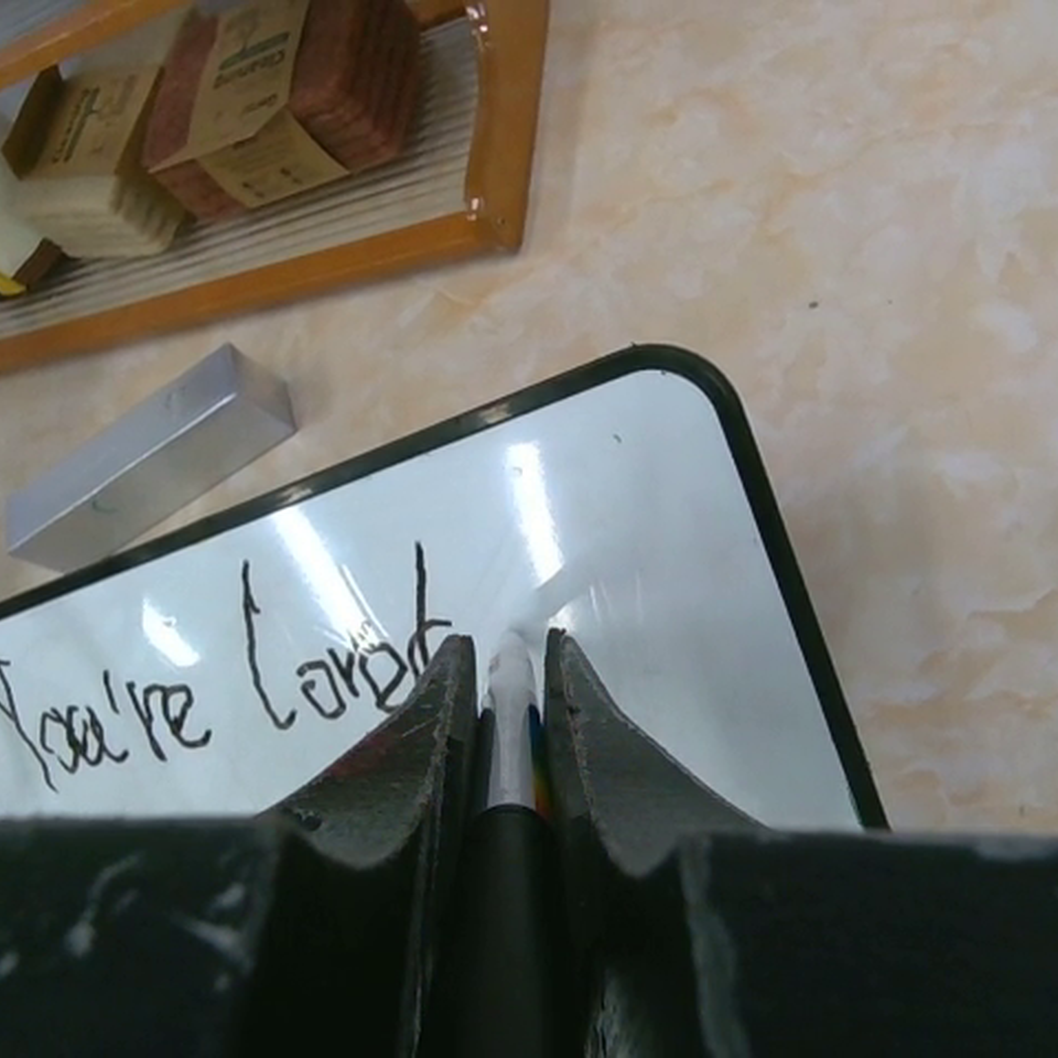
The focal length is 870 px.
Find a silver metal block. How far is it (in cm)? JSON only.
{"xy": [223, 413], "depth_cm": 42.7}
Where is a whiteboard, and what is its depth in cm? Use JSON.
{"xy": [190, 677], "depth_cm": 25.3}
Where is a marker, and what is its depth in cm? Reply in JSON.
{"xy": [499, 948], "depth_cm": 7.7}
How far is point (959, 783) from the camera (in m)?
0.27
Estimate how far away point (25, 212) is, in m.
0.54
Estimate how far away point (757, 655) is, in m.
0.20
